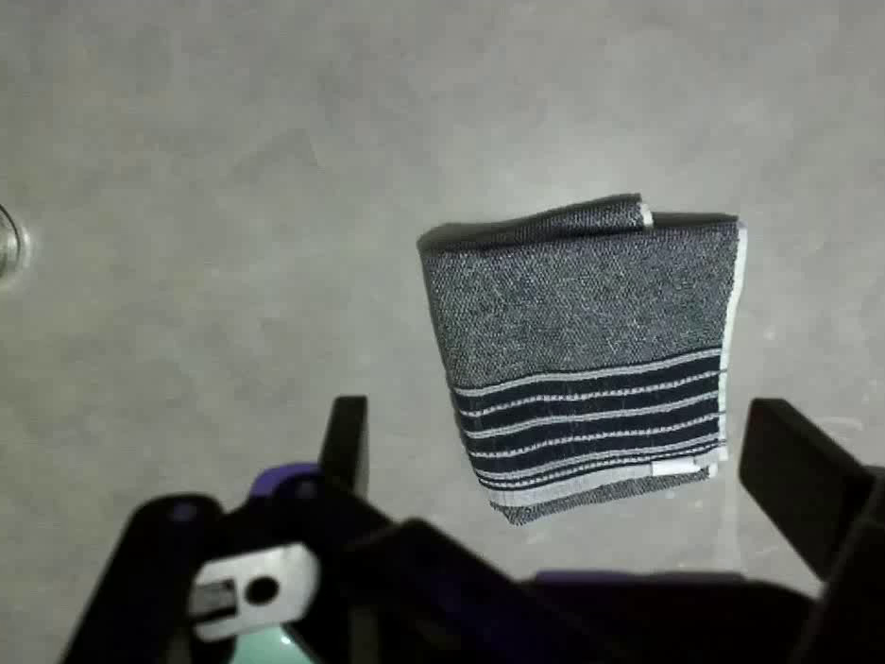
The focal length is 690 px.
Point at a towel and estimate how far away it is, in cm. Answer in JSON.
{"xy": [584, 291], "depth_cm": 53.3}
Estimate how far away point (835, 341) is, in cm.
58.6
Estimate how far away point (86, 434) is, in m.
0.626
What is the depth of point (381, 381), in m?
0.603
